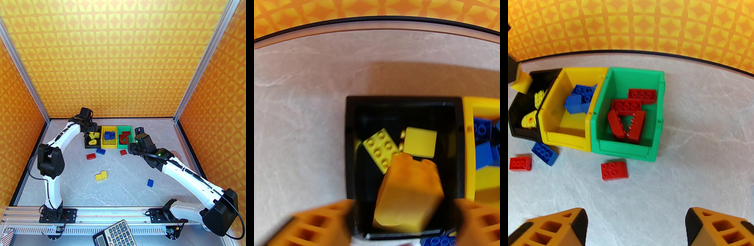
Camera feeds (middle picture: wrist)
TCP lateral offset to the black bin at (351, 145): 3.8 cm to the left
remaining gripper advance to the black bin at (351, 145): 7.2 cm
